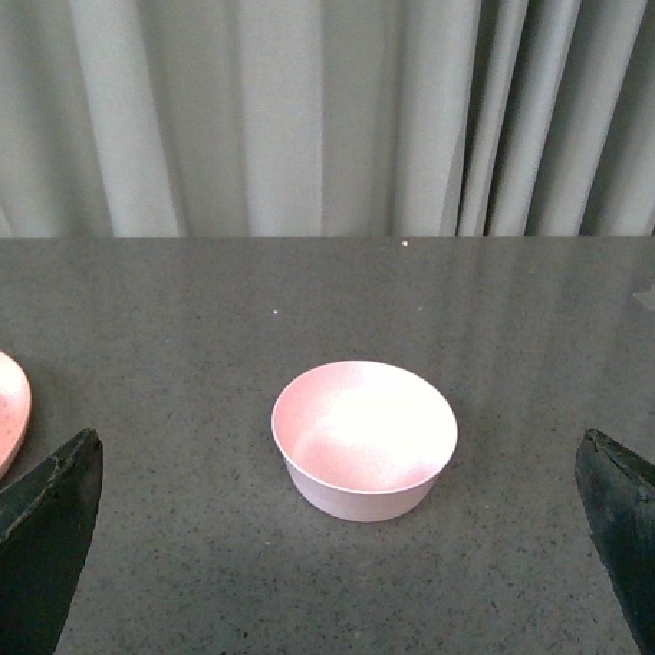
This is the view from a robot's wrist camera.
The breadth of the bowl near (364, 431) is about 12.1 cm.
